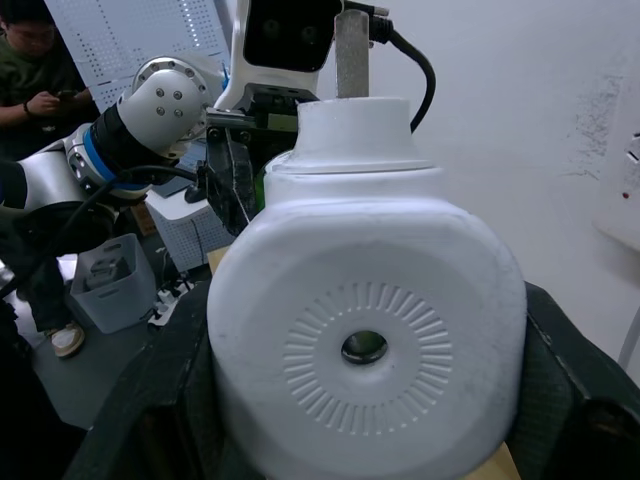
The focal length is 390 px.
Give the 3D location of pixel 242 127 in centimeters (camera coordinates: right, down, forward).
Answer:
(-3.4, -5.0, 17.2)

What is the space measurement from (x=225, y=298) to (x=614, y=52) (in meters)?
0.306

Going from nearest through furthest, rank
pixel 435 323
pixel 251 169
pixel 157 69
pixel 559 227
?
pixel 435 323, pixel 251 169, pixel 157 69, pixel 559 227

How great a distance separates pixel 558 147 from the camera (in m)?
0.309

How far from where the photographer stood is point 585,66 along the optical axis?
0.882 feet

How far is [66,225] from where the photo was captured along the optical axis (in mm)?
286

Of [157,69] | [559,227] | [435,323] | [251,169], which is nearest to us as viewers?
[435,323]

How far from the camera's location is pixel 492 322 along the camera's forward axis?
0.067 metres

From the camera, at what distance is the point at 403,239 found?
0.064 metres

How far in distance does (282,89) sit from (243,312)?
5.76 inches

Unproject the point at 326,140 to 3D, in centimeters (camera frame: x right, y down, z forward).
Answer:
(0.1, -1.8, 7.0)

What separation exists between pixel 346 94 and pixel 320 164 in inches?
0.85

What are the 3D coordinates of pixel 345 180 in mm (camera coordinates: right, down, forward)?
(4, -10, 67)

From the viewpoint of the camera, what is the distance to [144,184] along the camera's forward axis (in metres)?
0.297

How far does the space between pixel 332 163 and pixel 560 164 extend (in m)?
0.315

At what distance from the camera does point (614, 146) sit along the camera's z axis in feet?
0.872

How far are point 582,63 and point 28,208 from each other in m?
0.407

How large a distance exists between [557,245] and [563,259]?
0.013 m

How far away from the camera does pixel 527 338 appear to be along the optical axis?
7.0 centimetres

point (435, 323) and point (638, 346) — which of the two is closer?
point (435, 323)

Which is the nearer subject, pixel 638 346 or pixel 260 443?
pixel 260 443

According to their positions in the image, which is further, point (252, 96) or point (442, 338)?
point (252, 96)

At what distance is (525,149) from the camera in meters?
0.343
